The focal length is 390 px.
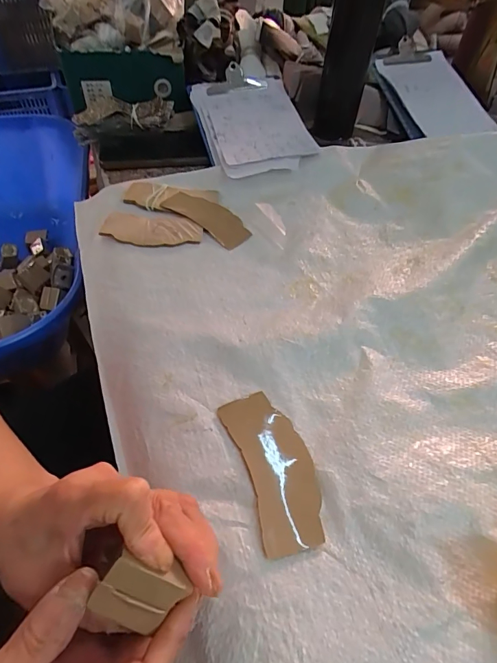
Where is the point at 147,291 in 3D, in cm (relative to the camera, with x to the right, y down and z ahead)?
(-9.9, -3.9, 38.0)

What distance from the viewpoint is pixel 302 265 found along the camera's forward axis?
1.363 ft

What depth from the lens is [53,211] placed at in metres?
0.836

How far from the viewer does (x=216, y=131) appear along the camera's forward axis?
0.535 m

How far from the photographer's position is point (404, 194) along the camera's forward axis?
491 mm

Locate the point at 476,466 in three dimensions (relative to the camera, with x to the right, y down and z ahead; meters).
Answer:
(0.168, 0.100, 0.286)

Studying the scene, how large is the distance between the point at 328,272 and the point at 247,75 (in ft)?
1.285

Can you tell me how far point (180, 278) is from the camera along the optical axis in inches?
15.37

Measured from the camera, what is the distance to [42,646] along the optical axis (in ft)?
0.535

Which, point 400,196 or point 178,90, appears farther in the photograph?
point 178,90

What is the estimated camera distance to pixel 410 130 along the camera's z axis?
64.7cm

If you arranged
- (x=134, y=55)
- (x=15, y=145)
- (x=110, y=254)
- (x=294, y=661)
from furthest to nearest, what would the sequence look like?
1. (x=15, y=145)
2. (x=134, y=55)
3. (x=110, y=254)
4. (x=294, y=661)

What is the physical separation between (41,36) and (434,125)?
164.0cm

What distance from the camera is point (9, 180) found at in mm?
814

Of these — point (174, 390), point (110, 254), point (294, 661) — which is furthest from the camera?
point (110, 254)

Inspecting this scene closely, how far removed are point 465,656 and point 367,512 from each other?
0.284 feet

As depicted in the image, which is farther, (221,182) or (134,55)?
(134,55)

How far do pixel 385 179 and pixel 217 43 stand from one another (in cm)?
31.7

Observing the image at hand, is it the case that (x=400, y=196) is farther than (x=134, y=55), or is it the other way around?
(x=134, y=55)

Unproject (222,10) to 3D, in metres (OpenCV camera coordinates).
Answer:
(-0.038, -0.470, 0.568)

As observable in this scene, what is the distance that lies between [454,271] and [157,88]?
49.5 cm

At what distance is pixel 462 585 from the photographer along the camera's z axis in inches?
9.49

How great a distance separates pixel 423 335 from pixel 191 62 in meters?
0.512
